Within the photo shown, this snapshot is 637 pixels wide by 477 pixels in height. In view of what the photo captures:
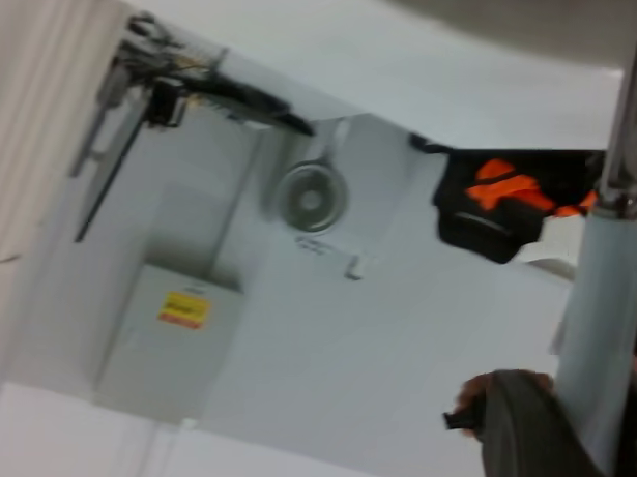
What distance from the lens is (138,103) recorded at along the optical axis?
148.3cm

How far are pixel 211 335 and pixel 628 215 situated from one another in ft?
8.06

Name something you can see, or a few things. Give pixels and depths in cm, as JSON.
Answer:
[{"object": "handle", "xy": [610, 333], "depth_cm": 11.7}]

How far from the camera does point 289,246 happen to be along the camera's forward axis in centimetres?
254.1

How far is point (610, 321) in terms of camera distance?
0.12m

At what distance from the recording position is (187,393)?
2.50m

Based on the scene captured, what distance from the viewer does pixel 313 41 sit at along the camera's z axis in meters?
0.49

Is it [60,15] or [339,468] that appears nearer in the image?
[60,15]

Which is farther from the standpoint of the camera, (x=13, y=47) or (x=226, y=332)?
(x=226, y=332)

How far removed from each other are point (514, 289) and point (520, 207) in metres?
0.87

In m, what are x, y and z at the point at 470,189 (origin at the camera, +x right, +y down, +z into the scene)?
(0.465, -0.149, 1.935)

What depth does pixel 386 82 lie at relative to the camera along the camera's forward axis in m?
0.53

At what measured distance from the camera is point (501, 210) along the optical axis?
1985 millimetres

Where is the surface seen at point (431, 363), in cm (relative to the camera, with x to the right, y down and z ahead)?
(48.7, 54.2, 272.2)

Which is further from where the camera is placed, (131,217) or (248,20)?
(131,217)

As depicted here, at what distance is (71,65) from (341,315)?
2.06m

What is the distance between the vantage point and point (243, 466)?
102.35 inches

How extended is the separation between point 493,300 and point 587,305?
272.7 centimetres
